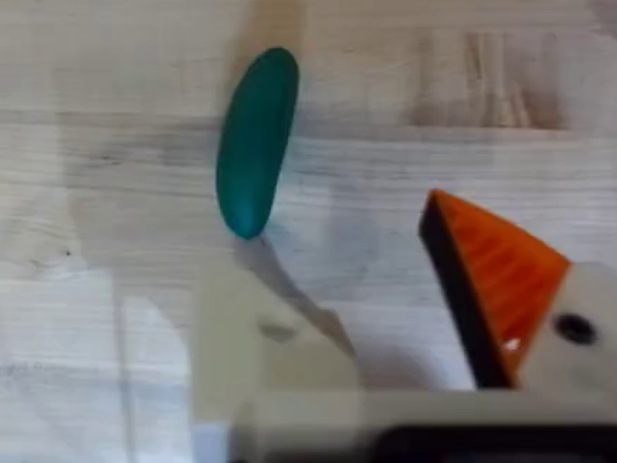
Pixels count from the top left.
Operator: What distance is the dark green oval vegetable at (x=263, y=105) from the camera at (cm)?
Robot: Its depth is about 24.0 centimetres.
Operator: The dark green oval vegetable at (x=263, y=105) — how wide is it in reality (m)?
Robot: 0.030 metres, roughly.
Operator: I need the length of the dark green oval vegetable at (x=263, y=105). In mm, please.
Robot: Roughly 89 millimetres at its longest.
